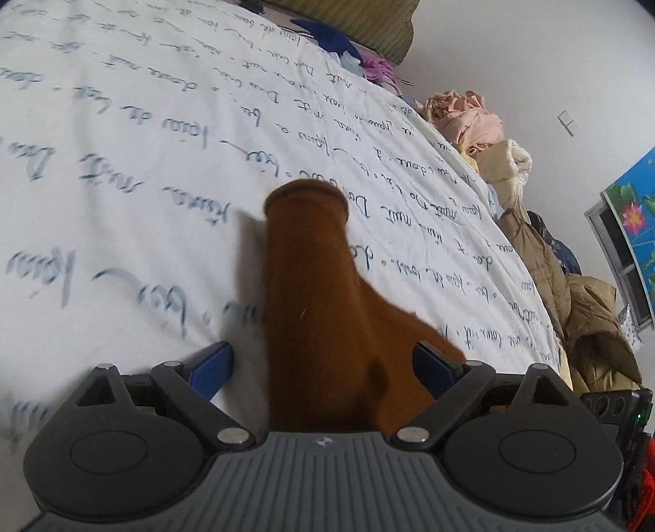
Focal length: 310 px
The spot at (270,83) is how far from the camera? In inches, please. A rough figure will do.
12 inches
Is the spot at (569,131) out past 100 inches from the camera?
No
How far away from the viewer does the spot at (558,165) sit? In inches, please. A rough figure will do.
61 inches
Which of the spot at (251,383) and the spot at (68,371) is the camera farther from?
The spot at (251,383)
